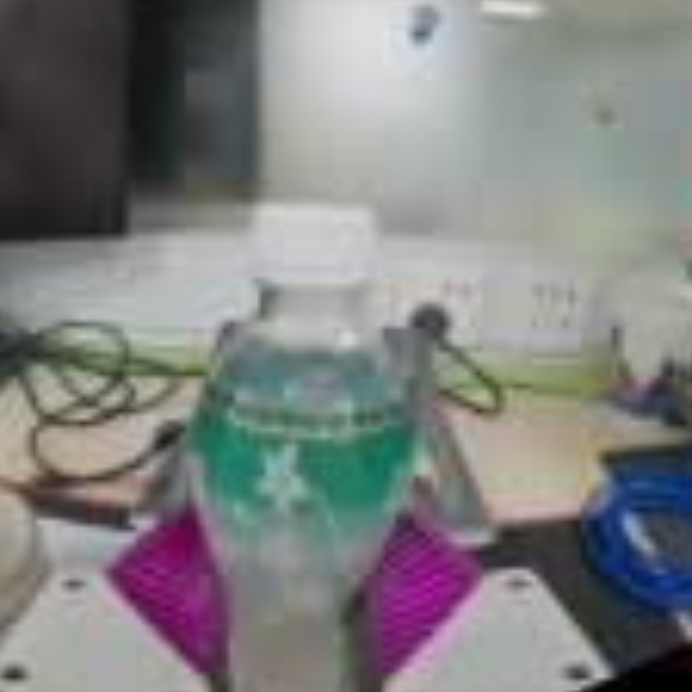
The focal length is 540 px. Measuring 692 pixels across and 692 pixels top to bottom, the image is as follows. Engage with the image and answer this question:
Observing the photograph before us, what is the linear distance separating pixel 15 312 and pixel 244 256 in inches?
10.78

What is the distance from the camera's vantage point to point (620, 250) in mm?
519

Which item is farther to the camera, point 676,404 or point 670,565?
point 676,404

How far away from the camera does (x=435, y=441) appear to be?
1.291 ft

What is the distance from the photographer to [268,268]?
104 mm

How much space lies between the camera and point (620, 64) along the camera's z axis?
449mm

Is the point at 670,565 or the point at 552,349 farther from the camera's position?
the point at 552,349

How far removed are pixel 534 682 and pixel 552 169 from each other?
511mm

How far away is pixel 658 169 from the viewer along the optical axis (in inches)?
19.23

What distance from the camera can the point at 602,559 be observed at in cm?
28.6

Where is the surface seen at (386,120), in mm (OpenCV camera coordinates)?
(42, -211, 480)

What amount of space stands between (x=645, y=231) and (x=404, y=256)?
10.89 inches

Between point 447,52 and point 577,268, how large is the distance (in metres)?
0.242

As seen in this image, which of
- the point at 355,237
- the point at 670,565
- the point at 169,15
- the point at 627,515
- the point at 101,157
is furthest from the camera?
the point at 169,15

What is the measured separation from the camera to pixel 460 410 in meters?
0.499

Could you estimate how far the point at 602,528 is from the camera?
319 millimetres

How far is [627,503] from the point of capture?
0.339 meters

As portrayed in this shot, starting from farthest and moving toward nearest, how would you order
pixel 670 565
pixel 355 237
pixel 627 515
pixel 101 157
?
pixel 101 157
pixel 627 515
pixel 670 565
pixel 355 237

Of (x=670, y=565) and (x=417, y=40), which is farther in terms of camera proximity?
(x=417, y=40)

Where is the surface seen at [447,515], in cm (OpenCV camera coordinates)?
(6.7, 11.0, 33.2)

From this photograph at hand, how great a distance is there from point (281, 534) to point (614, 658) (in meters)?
0.234

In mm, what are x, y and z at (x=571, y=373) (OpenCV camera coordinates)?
(234, 34, 526)

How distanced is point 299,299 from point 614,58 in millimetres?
527
